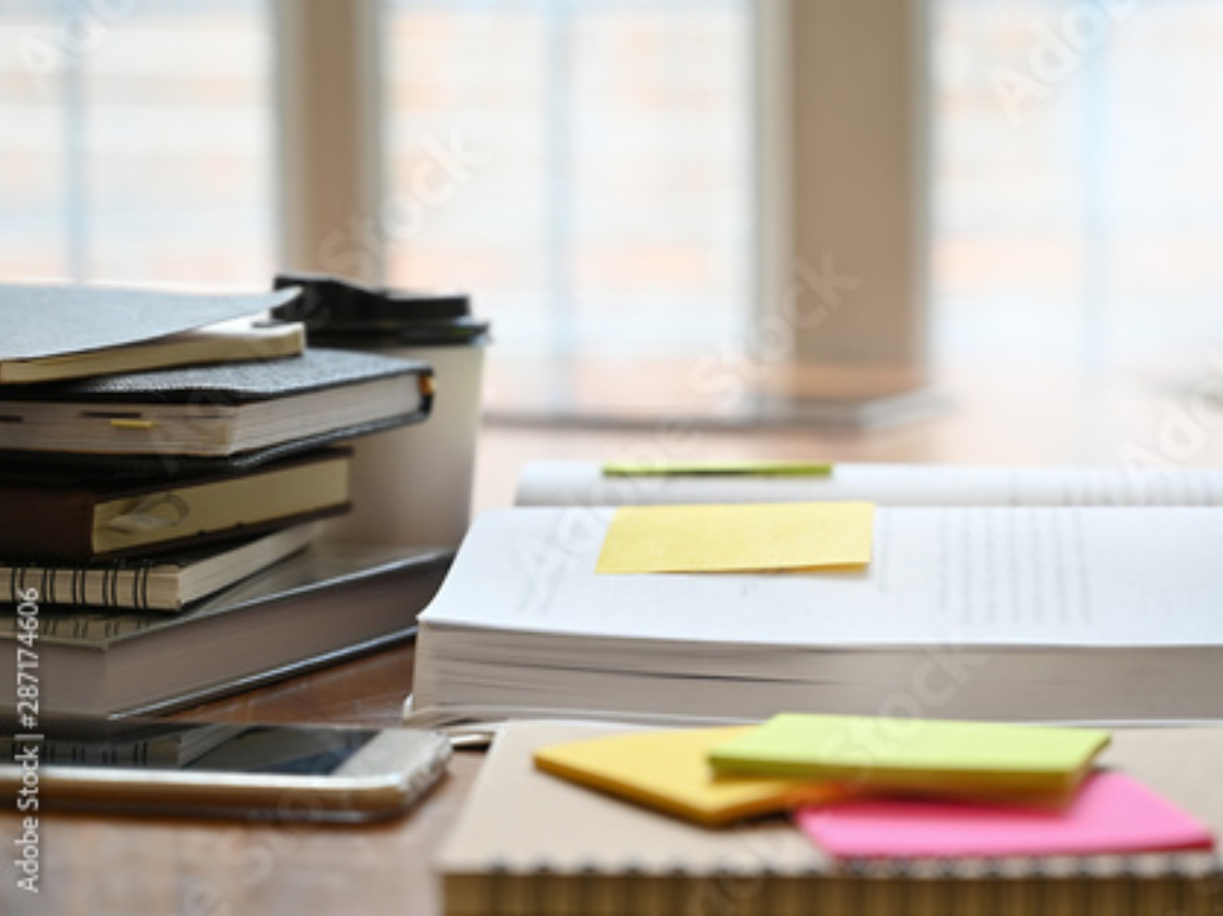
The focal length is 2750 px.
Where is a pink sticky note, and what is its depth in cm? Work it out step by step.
Location: (1007, 826)
Opposite edges: (803, 829), (1206, 826)
Size in pixels = √((1206 - 803)² + (829 - 826)²) = 403 px
Physical size ≈ 8.5 cm
Distance from the camera = focal length · physical size / size in pixels = 2750 · 8.5 / 403 = 58.0 cm
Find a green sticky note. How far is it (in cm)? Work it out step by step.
Location: (920, 753)
Opposite edges: (712, 747), (1092, 759)
Size in pixels = √((1092 - 712)² + (759 - 747)²) = 380 px
Physical size ≈ 8.4 cm
Distance from the camera = focal length · physical size / size in pixels = 2750 · 8.4 / 380 = 60.8 cm
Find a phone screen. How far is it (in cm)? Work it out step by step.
Location: (206, 747)
Opposite edges: (42, 747), (364, 744)
Size in pixels = √((364 - 42)² + (747 - 744)²) = 322 px
Physical size ≈ 7.8 cm
Distance from the camera = focal length · physical size / size in pixels = 2750 · 7.8 / 322 = 66.6 cm
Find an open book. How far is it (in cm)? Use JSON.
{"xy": [914, 484], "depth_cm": 82.3}
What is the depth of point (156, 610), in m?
0.735
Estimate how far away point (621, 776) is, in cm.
60.7
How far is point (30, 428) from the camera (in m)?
0.746
